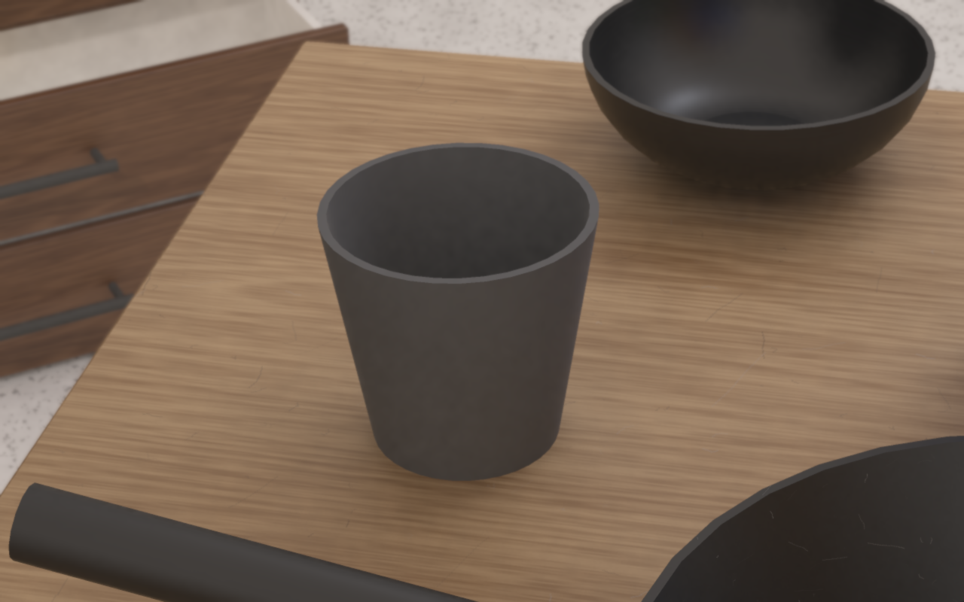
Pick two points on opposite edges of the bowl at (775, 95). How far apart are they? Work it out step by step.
Real span ≈ 12.6 cm
Opposite edges: (593, 95), (924, 95)
Apparent span = 924 − 593 = 331 px
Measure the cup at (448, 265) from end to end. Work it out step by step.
Real span ≈ 11.1 cm
Opposite edges: (410, 471), (471, 143)
Apparent span = √((471 − 410)² + (471 − 143)²) = 334 px
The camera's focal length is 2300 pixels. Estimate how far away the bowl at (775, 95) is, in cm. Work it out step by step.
Depth = focal length × real span ÷ apparent span = 2300 × 12.6 ÷ 331 = 87.6 cm
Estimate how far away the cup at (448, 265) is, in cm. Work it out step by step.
Depth = focal length × real span ÷ apparent span = 2300 × 11.1 ÷ 334 = 76.4 cm
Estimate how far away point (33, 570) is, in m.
0.713
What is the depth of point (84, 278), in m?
1.973
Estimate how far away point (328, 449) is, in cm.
76.3
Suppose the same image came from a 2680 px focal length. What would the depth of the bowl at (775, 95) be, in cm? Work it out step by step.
Depth = focal length × real span ÷ apparent span = 2680 × 12.6 ÷ 331 = 102.0 cm
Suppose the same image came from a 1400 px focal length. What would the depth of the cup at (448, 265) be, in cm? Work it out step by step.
Depth = focal length × real span ÷ apparent span = 1400 × 11.1 ÷ 334 = 46.5 cm
